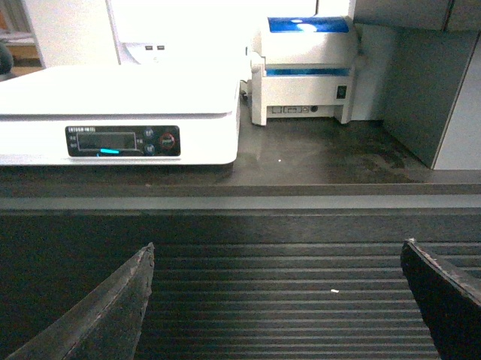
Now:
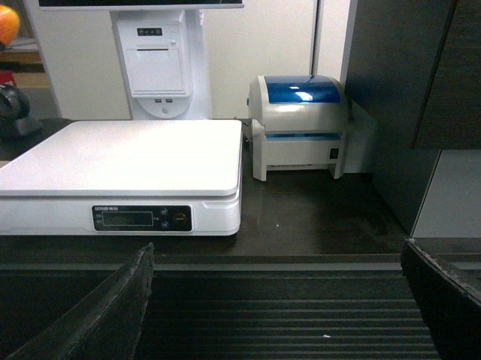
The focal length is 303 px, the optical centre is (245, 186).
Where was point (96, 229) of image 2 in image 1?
[70, 154]
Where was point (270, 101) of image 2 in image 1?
[271, 30]
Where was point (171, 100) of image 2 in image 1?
[163, 47]
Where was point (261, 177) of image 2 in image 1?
[260, 120]
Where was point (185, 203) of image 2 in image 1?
[172, 123]
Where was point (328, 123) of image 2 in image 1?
[335, 55]
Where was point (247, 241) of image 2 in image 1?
[245, 173]
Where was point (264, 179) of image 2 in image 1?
[264, 123]
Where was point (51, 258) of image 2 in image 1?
[18, 190]
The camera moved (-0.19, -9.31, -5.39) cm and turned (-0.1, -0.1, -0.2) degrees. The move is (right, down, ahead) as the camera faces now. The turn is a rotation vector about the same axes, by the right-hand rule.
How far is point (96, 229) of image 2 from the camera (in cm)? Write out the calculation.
In image 1: (70, 154)
Lens distortion: small
Without the rotation = (70, 154) rotated by (0.1, 0.1, 0.2) degrees = (71, 153)
Parallax in y = 153 - 229 = -76 px
Pixels from centre = 153 - 186 = -33 px
Depth = (focal length * move down - pixels from centre * move ahead) / parallax = (303 * (-9.31) - (-33) * (-5.39)) / (-76) = (-2820.93 - 177.87) / (-76) = -2998.8 / (-76) = 39.5 cm
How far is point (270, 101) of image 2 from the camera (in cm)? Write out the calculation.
In image 1: (271, 30)
Lens distortion: small
Without the rotation = (271, 30) rotated by (0.1, 0.1, 0.2) degrees = (272, 29)
Parallax in y = 29 - 101 = -72 px
Pixels from centre = 29 - 186 = -157 px
Depth = (focal length * move down - pixels from centre * move ahead) / parallax = (303 * (-9.31) - (-157) * (-5.39)) / (-72) = (-2820.93 - 846.23) / (-72) = -3667.16 / (-72) = 50.9 cm
